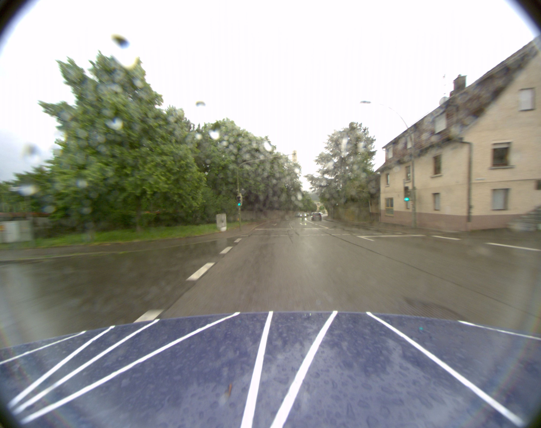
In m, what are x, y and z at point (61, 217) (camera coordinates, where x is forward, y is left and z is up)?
(11.41, 12.59, -0.08)

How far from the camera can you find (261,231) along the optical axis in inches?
676

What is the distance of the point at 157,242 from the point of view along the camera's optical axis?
10.7 metres

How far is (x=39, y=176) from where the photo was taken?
1101 cm

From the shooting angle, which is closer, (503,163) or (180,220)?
(503,163)

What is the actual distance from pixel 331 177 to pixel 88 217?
3945 cm

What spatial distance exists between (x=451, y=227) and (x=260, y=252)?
40.1ft

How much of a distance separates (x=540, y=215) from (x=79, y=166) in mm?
22973

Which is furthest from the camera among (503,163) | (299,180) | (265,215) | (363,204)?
(299,180)

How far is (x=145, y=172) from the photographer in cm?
927

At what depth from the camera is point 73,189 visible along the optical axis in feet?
25.6

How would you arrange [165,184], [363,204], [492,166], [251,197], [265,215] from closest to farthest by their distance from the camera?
[165,184]
[492,166]
[363,204]
[251,197]
[265,215]

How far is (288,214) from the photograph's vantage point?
62.4 meters

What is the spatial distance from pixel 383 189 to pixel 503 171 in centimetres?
1178

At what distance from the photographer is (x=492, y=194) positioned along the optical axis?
10641mm

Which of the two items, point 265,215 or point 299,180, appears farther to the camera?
point 299,180

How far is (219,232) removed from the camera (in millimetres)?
15313

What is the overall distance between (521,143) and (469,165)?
8.36 feet

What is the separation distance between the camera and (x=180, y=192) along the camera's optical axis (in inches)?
460

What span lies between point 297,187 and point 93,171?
5263cm

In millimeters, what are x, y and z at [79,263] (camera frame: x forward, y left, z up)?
(7366, 7456, -1838)

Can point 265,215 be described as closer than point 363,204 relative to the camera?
No

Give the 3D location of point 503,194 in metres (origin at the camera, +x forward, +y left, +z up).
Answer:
(10.64, -12.98, 1.24)
